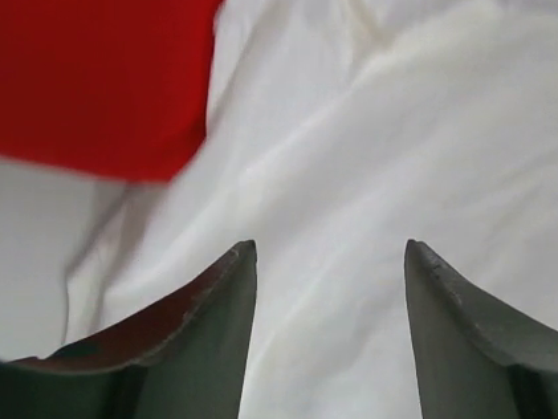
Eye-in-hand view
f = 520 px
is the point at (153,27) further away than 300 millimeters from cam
No
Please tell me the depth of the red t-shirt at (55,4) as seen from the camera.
Approximately 249 millimeters
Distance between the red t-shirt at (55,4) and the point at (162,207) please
Approximately 113 millimeters
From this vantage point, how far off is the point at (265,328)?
Approximately 302 millimeters
